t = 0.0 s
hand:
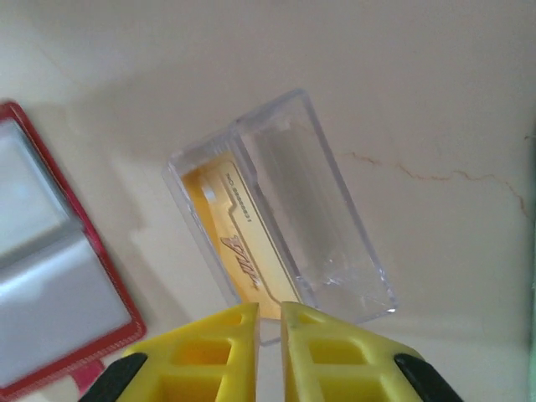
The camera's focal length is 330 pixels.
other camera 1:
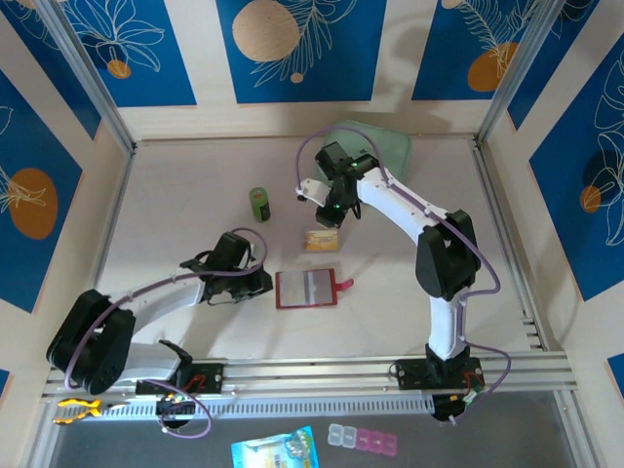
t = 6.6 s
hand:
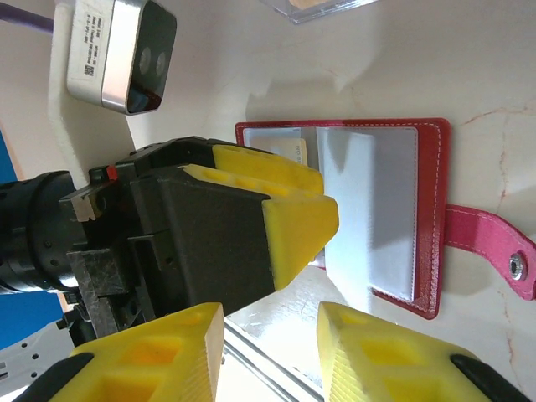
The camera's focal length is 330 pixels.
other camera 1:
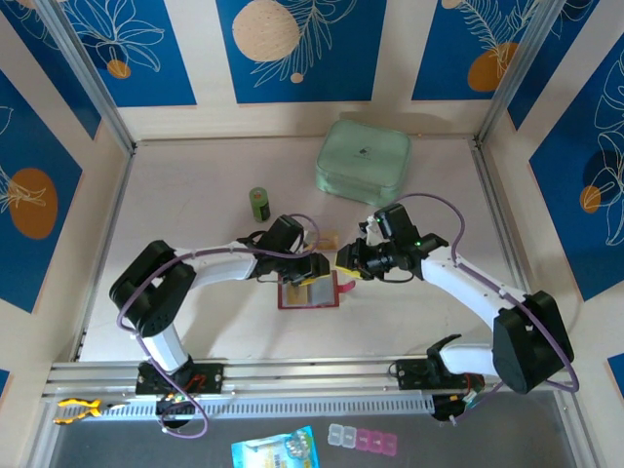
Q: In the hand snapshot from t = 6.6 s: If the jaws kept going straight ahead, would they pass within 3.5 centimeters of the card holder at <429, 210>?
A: nope
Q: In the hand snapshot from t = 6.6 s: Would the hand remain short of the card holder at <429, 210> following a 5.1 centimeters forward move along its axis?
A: yep
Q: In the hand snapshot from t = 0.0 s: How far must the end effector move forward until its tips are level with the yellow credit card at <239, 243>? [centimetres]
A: 6.9 centimeters
